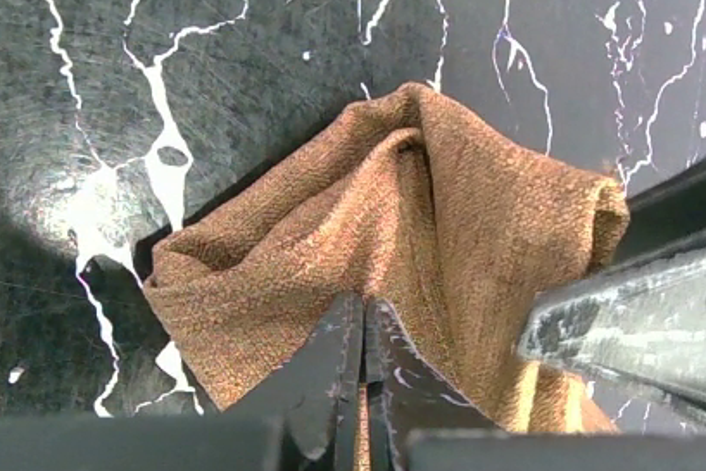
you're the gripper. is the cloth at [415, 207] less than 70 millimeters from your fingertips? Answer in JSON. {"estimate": true}
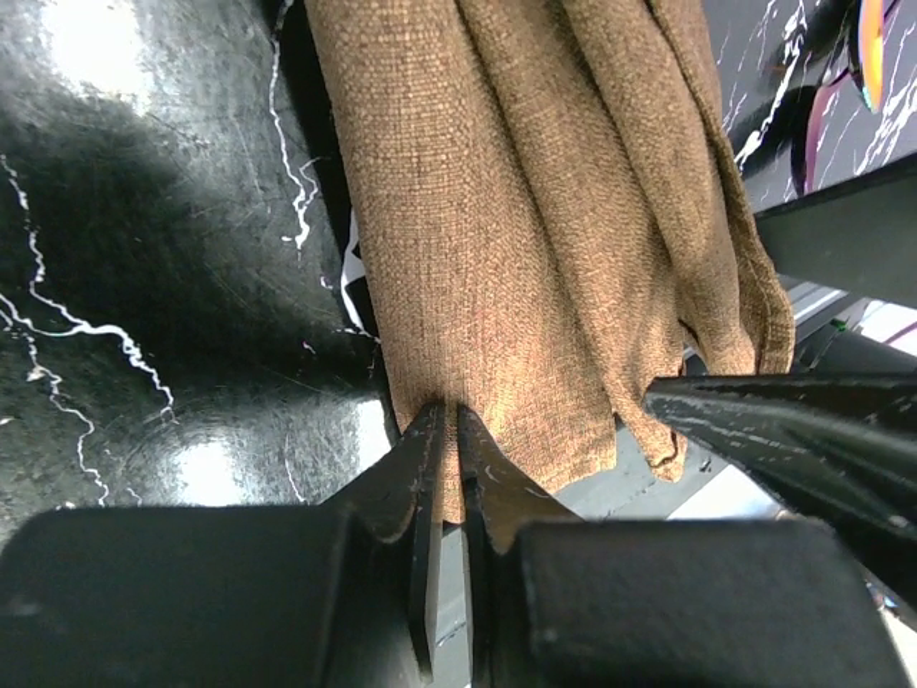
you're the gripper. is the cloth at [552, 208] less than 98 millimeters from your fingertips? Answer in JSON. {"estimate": true}
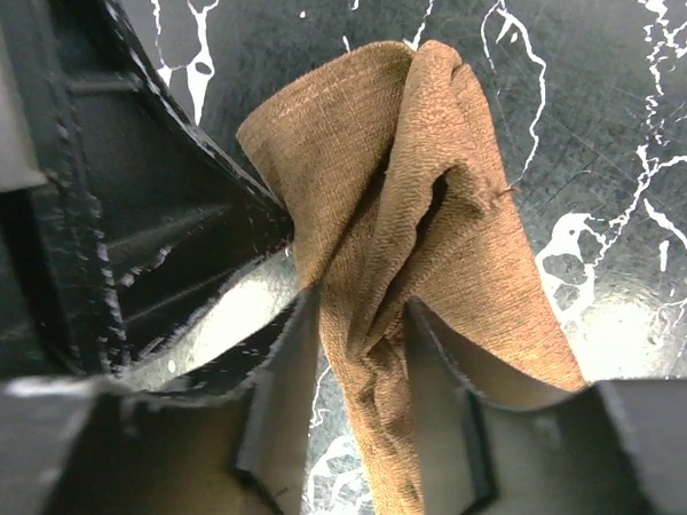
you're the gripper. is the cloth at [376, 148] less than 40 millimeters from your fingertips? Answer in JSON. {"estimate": false}
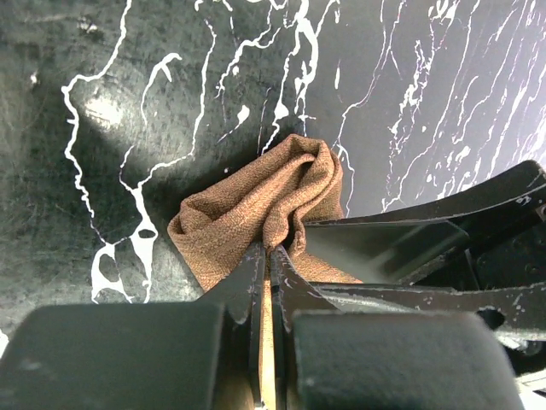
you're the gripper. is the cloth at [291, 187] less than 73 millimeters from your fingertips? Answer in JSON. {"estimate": true}
